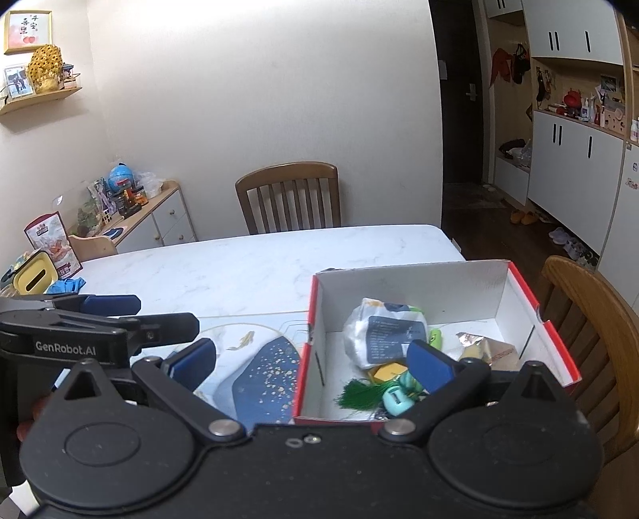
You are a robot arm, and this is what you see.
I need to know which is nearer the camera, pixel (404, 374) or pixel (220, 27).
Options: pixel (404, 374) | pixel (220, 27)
pixel (404, 374)
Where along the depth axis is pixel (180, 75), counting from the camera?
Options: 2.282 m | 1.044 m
1.044 m
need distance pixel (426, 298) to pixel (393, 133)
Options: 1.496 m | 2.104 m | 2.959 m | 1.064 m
1.064 m
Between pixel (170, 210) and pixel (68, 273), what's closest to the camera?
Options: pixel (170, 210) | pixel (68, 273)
pixel (68, 273)
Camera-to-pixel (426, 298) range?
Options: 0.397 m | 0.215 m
0.397 m
